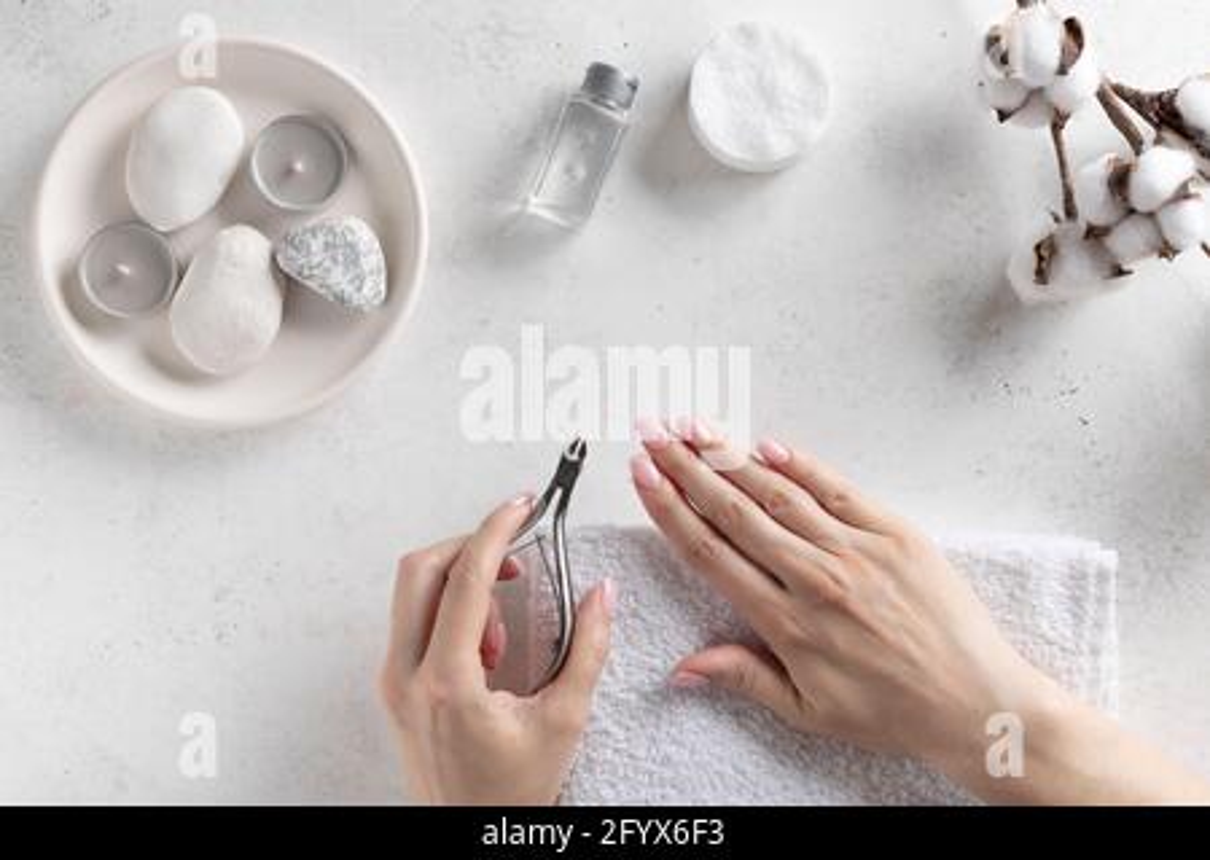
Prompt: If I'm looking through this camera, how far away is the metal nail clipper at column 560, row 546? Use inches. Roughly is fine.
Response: 37 inches

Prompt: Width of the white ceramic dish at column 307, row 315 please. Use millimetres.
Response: 158 millimetres

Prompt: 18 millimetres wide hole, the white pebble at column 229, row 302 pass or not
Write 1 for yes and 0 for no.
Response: 0

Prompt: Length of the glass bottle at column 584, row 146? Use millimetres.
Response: 67 millimetres

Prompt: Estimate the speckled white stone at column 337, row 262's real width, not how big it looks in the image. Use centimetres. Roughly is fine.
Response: 3 centimetres

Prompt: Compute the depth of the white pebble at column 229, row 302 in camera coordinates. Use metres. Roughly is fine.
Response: 0.96 metres

